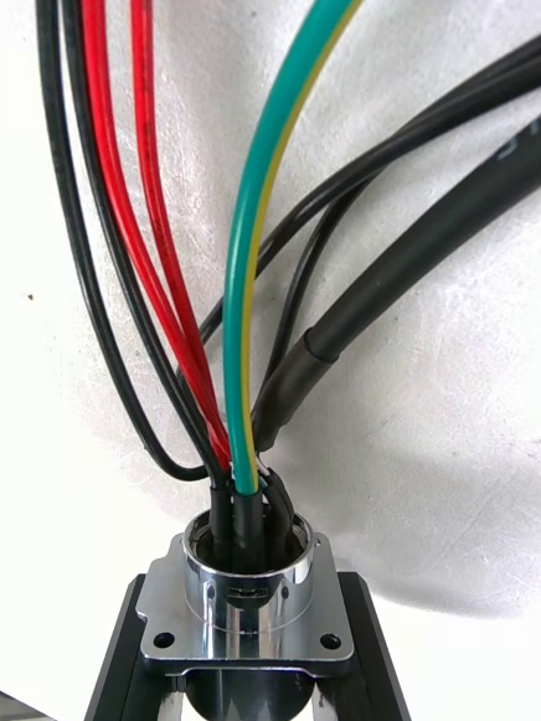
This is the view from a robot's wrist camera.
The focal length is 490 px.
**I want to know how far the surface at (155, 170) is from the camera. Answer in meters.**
0.060 m

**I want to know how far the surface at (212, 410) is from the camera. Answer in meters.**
0.072 m

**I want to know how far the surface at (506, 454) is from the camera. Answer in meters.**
0.069 m

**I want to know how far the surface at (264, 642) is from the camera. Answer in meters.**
0.075 m

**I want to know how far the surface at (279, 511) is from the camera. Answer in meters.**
0.080 m

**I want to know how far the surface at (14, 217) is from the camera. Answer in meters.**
0.079 m

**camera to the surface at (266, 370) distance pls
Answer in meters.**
0.076 m

